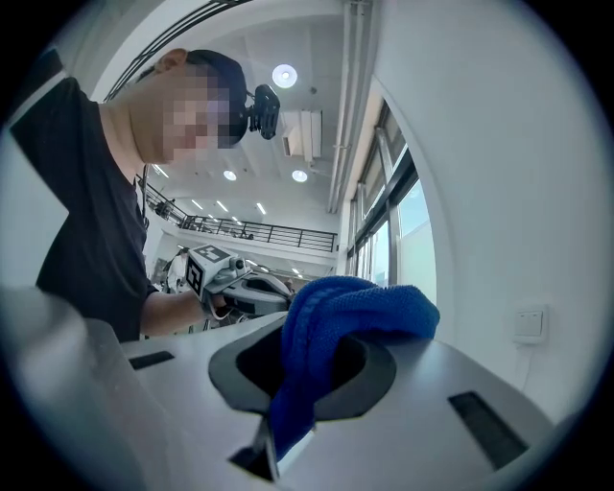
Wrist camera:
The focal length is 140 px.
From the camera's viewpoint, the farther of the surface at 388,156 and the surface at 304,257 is the surface at 304,257.
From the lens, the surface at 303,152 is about 4.20 m away.
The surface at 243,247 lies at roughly 5.27 m from the camera.
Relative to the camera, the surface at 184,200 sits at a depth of 5.39 m.
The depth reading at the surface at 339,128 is 2.82 m.
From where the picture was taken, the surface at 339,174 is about 4.14 m away.
